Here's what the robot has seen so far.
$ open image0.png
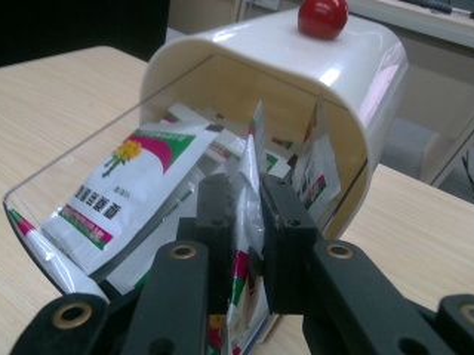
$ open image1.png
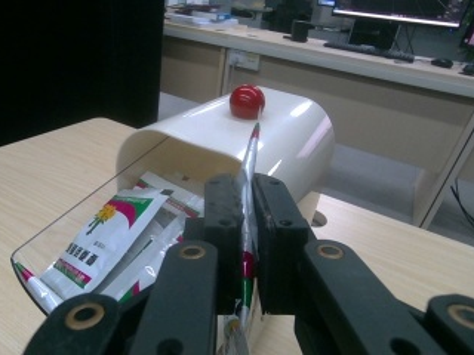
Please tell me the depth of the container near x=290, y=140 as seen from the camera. Looks like 0.225 m.
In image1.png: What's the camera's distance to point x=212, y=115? Maybe 0.225 m.
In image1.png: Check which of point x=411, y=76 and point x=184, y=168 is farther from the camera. Point x=411, y=76, by depth.
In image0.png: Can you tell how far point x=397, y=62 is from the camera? It's about 0.209 m away.
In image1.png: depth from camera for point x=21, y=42 That's 0.988 m.
